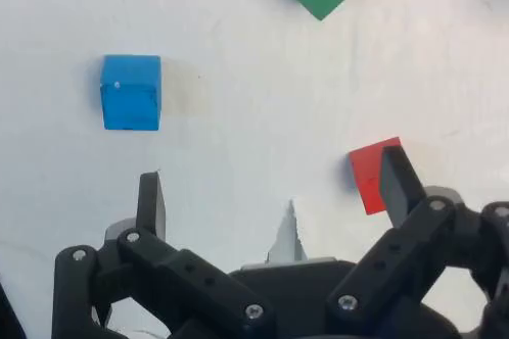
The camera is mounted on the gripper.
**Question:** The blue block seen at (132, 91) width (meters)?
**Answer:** 0.053 meters

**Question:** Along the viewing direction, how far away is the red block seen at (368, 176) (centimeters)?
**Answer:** 62.1 centimeters

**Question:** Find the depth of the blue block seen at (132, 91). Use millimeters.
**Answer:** 542 millimeters

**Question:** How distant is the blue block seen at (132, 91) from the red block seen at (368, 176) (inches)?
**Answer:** 9.8 inches

